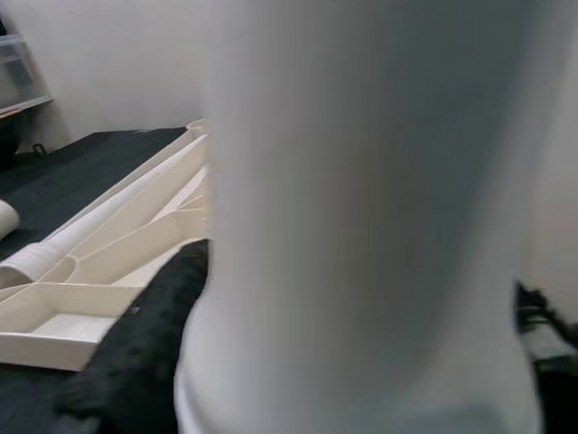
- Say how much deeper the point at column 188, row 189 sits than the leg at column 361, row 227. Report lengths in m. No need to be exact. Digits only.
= 0.43
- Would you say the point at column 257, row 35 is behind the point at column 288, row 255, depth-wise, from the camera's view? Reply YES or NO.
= YES
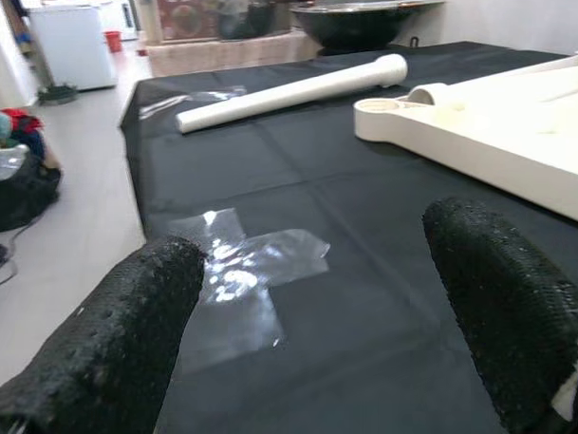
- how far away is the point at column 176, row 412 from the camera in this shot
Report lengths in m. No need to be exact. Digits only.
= 0.18
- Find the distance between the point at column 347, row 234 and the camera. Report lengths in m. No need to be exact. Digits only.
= 0.30
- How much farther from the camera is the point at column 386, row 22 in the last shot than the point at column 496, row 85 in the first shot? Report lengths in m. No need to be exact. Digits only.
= 0.95
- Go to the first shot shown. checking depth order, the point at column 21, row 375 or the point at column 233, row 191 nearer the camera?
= point at column 233, row 191
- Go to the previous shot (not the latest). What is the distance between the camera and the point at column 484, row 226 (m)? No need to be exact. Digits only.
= 0.07
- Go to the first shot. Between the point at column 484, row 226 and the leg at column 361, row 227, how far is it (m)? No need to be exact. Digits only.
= 0.03
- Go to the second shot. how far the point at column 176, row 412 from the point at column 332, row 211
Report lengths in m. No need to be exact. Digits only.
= 0.20
